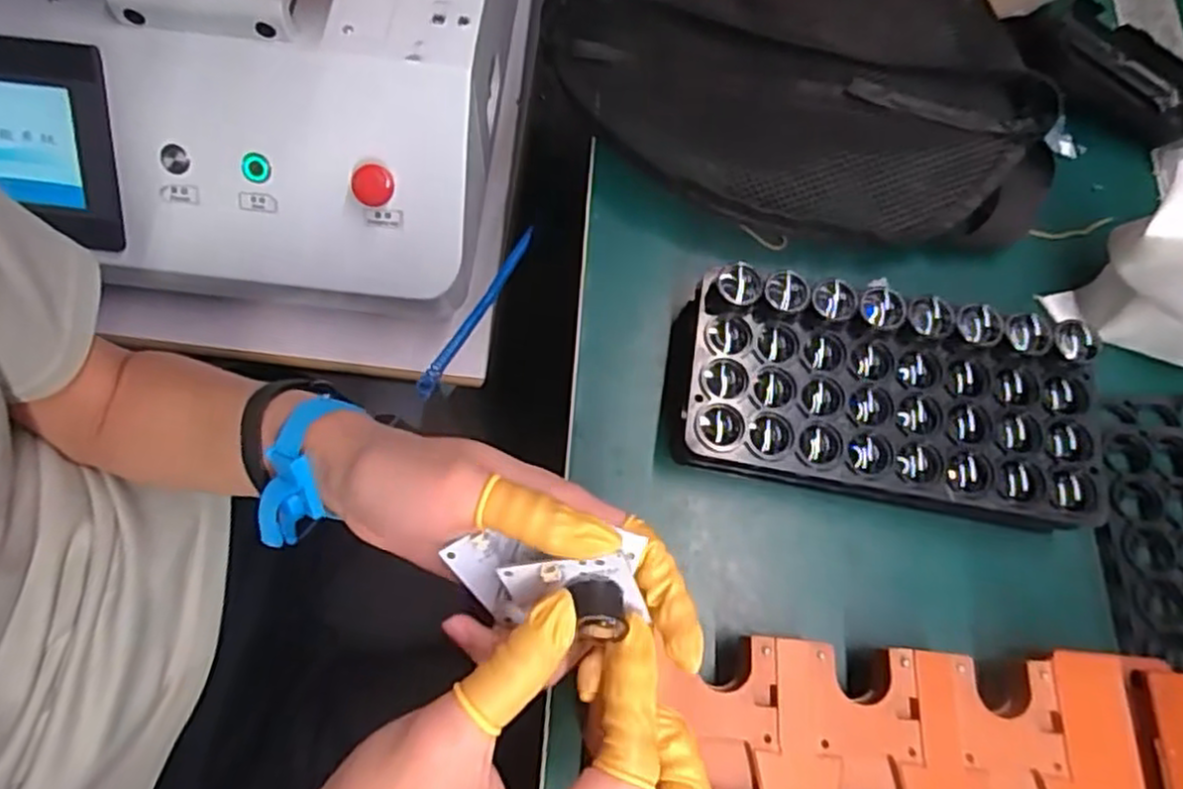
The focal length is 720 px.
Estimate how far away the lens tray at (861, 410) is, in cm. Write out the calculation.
Edges: (667, 354), (1097, 440)
Physical size ≈ 21.8 cm
Size in the image = √((1097 - 667)² + (440 - 354)²) = 439 px
Depth = focal length · physical size / size in the image = 720 · 21.8 / 439 = 35.8 cm
